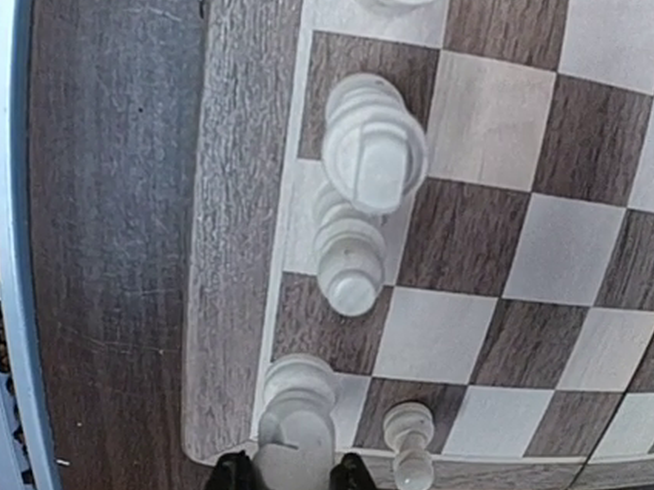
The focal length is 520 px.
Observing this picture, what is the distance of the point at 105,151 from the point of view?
0.148m

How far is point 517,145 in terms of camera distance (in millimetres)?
121

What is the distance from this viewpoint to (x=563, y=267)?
0.440 feet

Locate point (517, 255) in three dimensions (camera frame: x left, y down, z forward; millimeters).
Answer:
(-50, 3, 133)

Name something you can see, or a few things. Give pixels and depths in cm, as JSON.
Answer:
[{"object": "small pawn", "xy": [407, 433], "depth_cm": 14.6}]

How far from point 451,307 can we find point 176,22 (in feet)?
0.358

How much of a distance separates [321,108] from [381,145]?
5.5 cm

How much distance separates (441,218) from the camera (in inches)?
5.07

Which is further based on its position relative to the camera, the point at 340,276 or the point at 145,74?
the point at 145,74

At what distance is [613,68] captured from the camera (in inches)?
4.39

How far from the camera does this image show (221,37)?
0.366 feet

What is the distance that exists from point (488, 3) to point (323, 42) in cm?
3.9

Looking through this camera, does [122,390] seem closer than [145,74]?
No

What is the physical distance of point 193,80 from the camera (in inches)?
5.47

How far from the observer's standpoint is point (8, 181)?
0.497 ft

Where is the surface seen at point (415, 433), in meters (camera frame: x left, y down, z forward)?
(-0.026, 0.055, 0.146)

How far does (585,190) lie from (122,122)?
0.132m

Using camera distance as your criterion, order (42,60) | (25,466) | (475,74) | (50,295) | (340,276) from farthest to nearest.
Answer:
(25,466) → (50,295) → (42,60) → (475,74) → (340,276)
